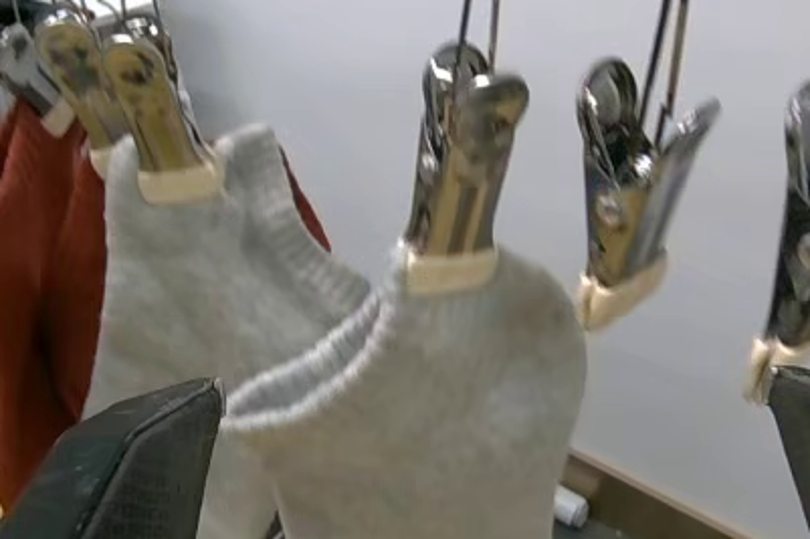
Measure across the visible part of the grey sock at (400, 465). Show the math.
Actual span: about 8.1 cm
Opposite edges: (243, 441), (554, 490)
Span in pixels = sqrt((554 - 243)^2 + (490 - 441)^2) = 315 px
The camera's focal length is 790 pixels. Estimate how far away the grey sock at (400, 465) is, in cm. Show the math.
Depth = focal length * actual span / span in pixels = 790 * 8.1 / 315 = 20.3 cm
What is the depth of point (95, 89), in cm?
22.7
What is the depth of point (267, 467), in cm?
19.9
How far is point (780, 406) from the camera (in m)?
0.102
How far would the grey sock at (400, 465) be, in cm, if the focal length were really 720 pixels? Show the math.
Depth = focal length * actual span / span in pixels = 720 * 8.1 / 315 = 18.5 cm
